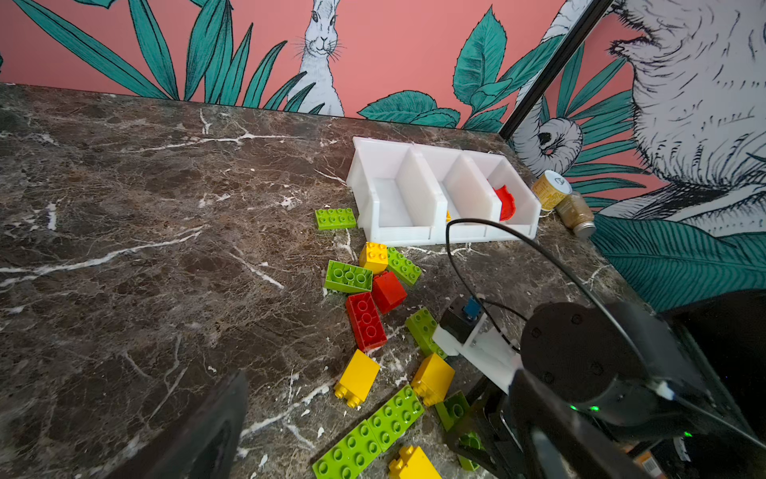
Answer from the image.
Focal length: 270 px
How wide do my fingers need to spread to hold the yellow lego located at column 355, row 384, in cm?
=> roughly 3.2 cm
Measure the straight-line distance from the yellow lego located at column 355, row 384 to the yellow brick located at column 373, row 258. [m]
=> roughly 0.150 m
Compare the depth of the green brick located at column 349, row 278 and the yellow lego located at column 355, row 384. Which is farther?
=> the green brick
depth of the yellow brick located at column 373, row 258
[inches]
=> roughly 14.8 in
